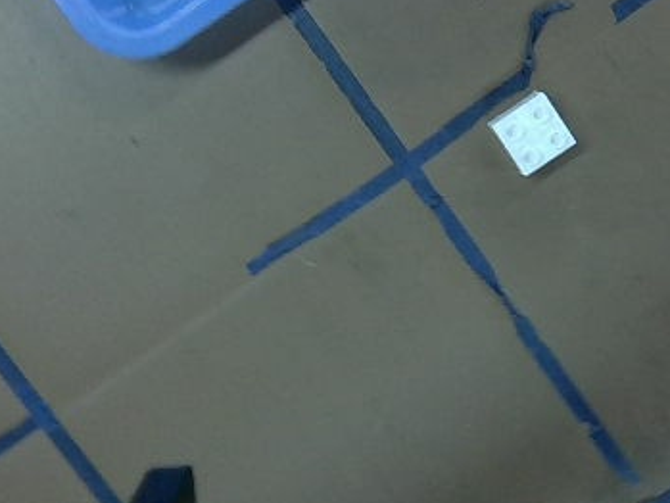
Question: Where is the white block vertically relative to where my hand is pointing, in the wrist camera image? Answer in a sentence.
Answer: Nudge it 4.2 centimeters up.

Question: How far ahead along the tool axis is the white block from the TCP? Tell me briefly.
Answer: Close to 30.0 centimeters.

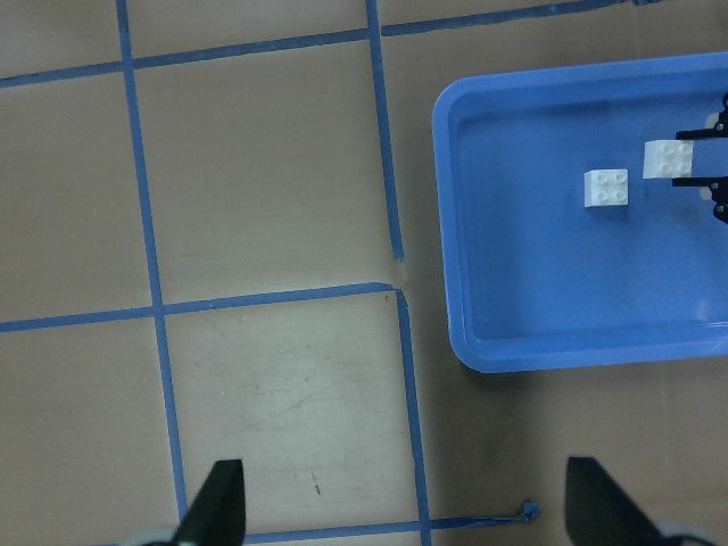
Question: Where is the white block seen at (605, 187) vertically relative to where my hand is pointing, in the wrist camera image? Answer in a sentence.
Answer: Nudge it 10.0 centimeters up.

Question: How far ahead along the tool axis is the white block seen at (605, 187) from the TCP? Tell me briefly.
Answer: Close to 32.8 centimeters.

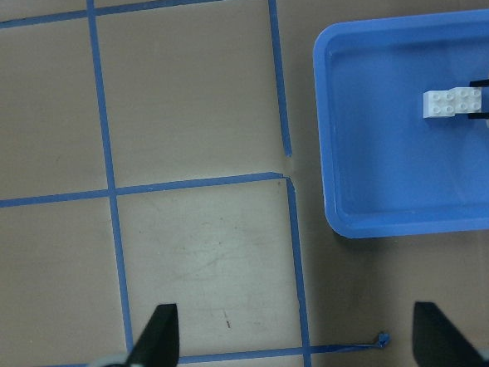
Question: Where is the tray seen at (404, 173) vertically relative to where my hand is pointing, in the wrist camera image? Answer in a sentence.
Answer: Nudge it 1.3 centimeters up.

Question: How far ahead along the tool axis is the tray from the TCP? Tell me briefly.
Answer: Close to 34.6 centimeters.

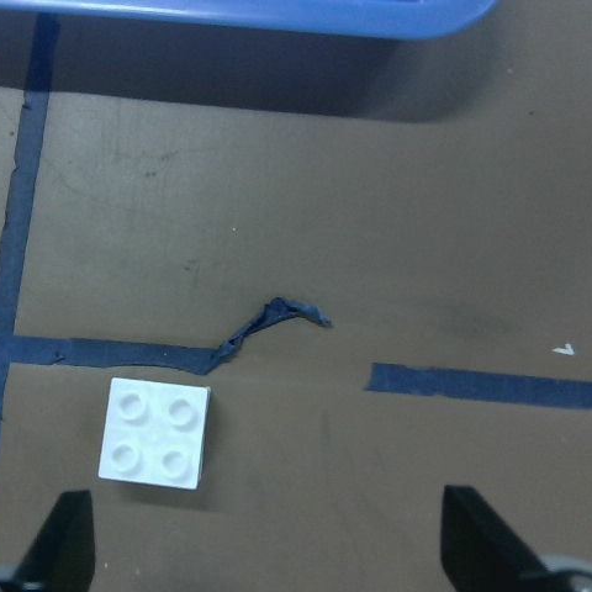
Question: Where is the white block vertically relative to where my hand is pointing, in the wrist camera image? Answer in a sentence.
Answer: Nudge it 1.4 centimeters up.

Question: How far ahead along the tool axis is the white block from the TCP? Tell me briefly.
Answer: Close to 2.5 centimeters.

